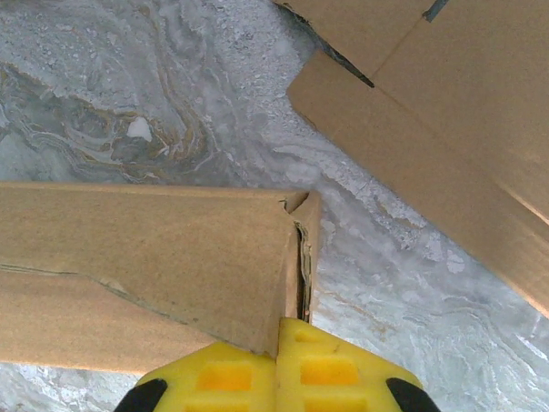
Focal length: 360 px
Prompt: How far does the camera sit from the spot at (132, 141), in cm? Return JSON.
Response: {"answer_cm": 28.2}

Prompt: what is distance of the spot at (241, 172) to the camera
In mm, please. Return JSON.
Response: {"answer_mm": 269}

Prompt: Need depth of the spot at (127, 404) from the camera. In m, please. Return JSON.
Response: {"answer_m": 0.056}

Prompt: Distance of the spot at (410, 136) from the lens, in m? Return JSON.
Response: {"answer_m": 0.240}

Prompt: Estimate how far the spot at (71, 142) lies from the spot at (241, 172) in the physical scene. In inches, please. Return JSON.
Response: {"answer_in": 5.8}

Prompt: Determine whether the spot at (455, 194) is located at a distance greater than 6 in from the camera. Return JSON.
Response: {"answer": true}

